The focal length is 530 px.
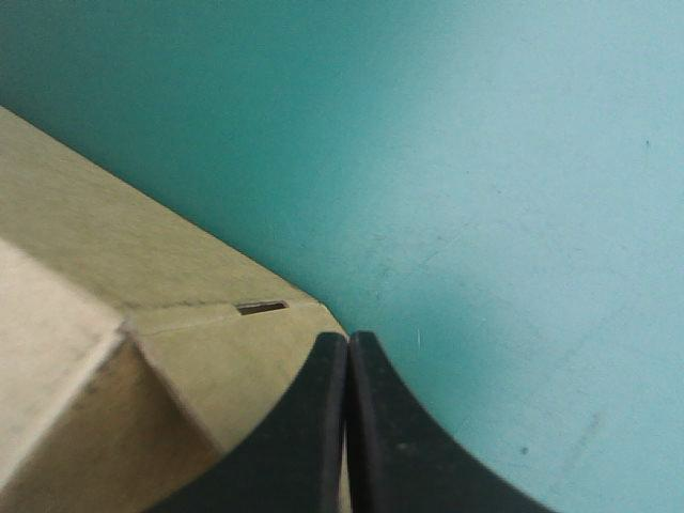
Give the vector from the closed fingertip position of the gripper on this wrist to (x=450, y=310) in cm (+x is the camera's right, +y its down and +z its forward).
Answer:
(5.8, 1.1, 16.6)

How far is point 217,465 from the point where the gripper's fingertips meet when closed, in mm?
56

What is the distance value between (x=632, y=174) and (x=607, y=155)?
1.6 centimetres

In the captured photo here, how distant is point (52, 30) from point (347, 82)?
200 millimetres

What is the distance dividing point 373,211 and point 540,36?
0.13 meters

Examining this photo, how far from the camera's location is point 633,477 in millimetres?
265

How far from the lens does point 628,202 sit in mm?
278

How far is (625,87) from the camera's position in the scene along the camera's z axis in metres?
0.28

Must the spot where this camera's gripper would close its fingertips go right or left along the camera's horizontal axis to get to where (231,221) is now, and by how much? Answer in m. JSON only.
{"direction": "left", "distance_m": 0.067}

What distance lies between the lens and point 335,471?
0.231 ft

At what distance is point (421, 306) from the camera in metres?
0.29

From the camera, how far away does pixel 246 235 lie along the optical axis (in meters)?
0.31

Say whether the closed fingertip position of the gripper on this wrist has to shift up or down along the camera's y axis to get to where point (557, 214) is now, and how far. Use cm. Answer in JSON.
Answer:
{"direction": "up", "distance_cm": 4.1}

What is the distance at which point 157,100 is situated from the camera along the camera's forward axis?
13.05 inches

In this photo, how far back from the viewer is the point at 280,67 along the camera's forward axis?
32.0 centimetres

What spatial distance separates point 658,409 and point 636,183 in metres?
0.12

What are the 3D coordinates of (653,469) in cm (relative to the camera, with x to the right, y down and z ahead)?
(15.5, 11.8, 26.3)

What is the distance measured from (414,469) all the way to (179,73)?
1.025 feet

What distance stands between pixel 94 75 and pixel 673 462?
15.51 inches

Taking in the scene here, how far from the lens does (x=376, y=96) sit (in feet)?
1.02

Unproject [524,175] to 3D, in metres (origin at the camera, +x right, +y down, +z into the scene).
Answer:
(0.100, -0.030, 0.289)

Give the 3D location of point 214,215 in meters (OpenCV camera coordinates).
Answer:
(-0.076, -0.010, 0.317)
